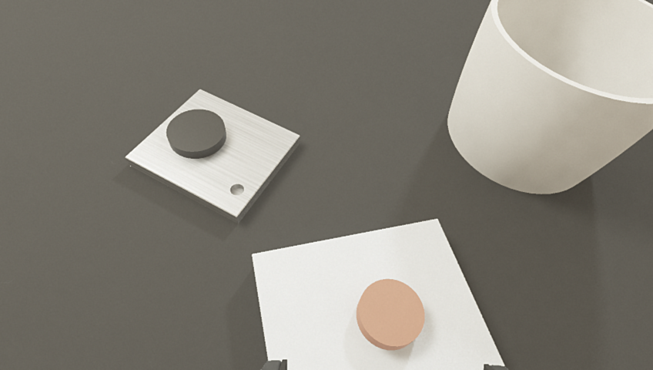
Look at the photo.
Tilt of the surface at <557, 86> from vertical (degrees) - 0 degrees
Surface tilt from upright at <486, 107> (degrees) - 3 degrees
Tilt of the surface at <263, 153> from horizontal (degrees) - 0 degrees
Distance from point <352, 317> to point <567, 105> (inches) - 6 in
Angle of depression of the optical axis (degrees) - 56 degrees
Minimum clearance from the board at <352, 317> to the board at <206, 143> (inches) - 1 in
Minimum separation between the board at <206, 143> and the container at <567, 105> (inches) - 4 in
